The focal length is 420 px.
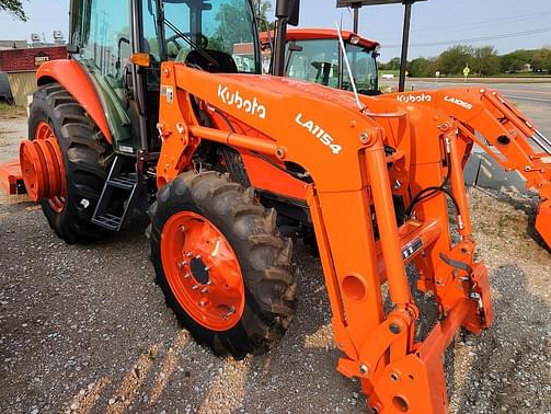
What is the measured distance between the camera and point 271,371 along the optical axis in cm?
249

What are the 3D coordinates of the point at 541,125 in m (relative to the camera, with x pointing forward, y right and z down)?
(13.56, 8.47, -2.63)

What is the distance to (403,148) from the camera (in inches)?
105

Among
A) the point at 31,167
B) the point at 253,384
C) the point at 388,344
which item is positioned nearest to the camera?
the point at 388,344

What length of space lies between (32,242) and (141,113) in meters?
1.91

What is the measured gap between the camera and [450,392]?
239 centimetres

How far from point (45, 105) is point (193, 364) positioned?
9.10 feet

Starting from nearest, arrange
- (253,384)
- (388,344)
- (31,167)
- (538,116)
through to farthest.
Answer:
(388,344) < (253,384) < (31,167) < (538,116)

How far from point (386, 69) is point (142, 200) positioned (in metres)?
73.7

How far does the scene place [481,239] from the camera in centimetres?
451

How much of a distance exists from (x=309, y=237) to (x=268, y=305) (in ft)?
5.18

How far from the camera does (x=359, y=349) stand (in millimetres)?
2011

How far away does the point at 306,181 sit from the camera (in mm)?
2576

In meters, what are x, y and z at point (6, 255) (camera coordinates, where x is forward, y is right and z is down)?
(3.69, -2.43, 0.43)

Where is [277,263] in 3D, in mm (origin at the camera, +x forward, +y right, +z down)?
(2152, 8, 285)

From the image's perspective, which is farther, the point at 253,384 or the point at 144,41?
the point at 144,41

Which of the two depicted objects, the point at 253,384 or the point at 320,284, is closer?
the point at 253,384

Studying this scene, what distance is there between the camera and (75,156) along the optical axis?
3.42 meters

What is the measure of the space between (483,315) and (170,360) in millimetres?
1928

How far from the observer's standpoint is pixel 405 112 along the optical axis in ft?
8.71

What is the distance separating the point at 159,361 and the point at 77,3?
3316 millimetres

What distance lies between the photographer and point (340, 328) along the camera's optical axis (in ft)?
6.74
